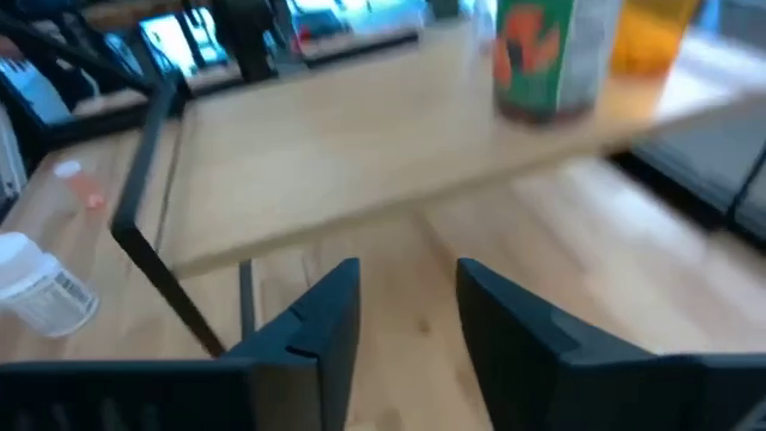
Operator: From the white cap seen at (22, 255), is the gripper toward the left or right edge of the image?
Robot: right
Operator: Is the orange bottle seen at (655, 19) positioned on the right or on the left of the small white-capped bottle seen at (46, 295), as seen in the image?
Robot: right
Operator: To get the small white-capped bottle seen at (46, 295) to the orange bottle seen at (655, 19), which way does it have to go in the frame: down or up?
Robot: up
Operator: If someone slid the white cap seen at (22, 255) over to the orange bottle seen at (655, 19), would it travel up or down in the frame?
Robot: up
